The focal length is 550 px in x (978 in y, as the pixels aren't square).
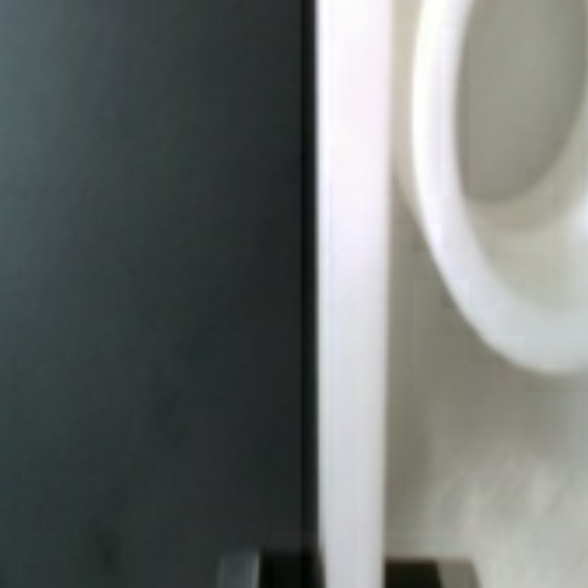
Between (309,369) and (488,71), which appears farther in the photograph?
(309,369)

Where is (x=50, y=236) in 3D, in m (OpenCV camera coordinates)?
(-0.045, -0.006, 0.105)

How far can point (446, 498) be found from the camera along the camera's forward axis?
8.2cm

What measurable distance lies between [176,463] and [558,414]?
7.0 cm

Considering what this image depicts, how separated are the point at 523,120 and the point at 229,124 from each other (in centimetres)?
4.9

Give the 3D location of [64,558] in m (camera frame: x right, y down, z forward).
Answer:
(-0.047, 0.031, 0.116)

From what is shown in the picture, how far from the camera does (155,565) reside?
0.375 feet

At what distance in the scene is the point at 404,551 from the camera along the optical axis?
84 millimetres

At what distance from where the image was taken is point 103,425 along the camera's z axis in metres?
0.11

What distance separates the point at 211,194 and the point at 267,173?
0.01m

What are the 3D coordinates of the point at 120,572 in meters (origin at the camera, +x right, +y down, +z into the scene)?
(-0.036, 0.032, 0.115)

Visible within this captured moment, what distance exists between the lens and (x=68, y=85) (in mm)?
100

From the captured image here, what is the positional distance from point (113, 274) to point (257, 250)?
0.090ft

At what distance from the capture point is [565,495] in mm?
81

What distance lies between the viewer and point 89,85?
0.327 ft

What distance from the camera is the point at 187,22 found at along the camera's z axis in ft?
0.32

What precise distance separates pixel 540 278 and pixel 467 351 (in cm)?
1.5

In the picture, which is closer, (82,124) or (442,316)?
(442,316)

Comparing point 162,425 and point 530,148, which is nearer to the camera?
point 530,148

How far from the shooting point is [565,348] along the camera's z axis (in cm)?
6.2
